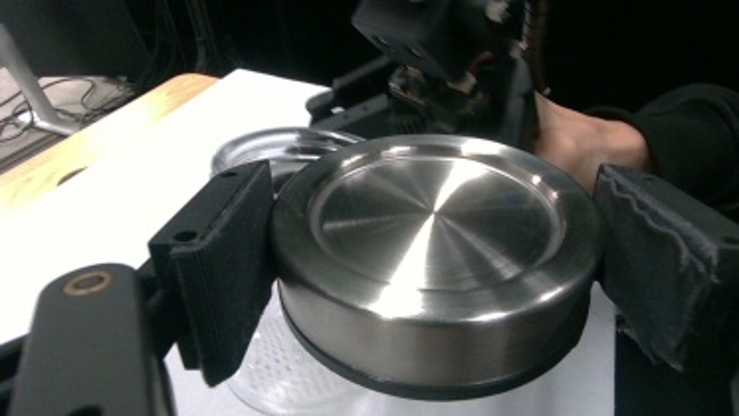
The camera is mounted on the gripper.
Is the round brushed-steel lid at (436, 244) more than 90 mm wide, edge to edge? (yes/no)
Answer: No
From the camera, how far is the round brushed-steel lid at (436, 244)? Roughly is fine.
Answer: The camera is 4 in from the round brushed-steel lid at (436, 244).
